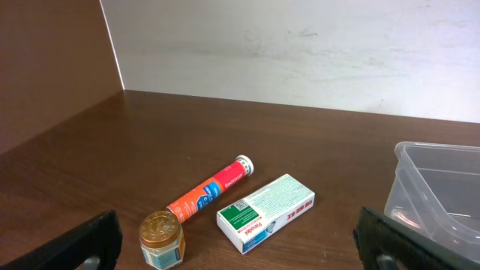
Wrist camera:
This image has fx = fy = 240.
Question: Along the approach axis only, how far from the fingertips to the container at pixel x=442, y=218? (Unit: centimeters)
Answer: Approx. 7.1 centimeters

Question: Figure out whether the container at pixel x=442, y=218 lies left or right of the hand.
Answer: Right

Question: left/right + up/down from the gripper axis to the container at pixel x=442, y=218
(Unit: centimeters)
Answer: 15.9 centimeters to the right; 6.9 centimeters down

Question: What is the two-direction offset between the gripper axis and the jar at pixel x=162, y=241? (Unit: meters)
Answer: 0.073 meters to the left; 0.118 meters down

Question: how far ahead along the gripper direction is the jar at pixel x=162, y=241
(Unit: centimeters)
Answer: Approx. 9.1 centimeters

